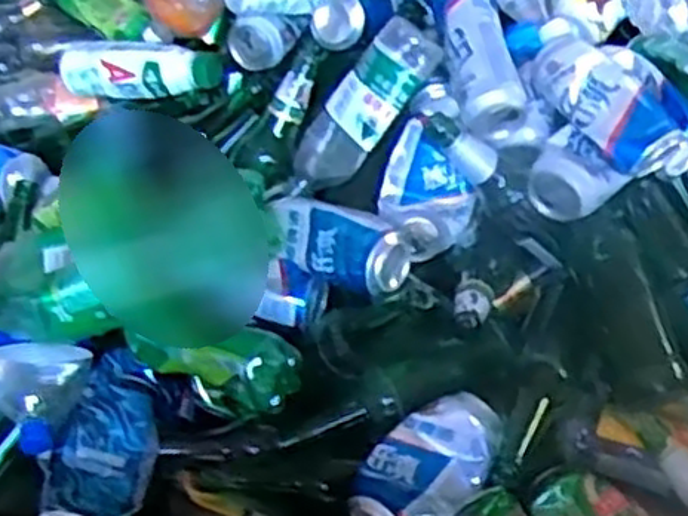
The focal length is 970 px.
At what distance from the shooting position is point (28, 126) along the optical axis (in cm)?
120.4

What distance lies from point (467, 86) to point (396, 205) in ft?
0.46

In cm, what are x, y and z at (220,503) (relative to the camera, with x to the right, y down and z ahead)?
(-11.5, 22.8, 89.9)

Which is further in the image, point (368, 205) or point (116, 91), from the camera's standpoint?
point (116, 91)

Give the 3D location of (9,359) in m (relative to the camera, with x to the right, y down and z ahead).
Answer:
(-0.329, 0.100, 0.949)

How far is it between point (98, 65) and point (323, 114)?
29.2cm

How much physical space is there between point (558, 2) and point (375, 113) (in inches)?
8.71

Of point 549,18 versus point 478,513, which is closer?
point 478,513

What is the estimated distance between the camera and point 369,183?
3.258 feet

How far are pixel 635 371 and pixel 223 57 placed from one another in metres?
0.57

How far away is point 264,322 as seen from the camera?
0.93 metres

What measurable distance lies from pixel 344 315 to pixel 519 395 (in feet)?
0.56

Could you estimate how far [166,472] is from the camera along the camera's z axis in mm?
932

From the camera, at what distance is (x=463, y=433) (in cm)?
90.1

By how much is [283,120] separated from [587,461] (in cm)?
44.6

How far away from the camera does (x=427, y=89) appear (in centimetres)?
99.4

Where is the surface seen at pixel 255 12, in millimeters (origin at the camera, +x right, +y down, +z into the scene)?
(-93, -257, 1016)

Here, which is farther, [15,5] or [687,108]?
[15,5]

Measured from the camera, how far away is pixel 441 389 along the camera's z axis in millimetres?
937

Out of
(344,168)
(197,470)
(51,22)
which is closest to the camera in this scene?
(197,470)

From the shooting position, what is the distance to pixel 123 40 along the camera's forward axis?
1115 mm

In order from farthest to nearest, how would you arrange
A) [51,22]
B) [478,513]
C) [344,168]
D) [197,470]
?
[51,22], [344,168], [197,470], [478,513]

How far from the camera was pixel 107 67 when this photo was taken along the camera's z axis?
43.83 inches
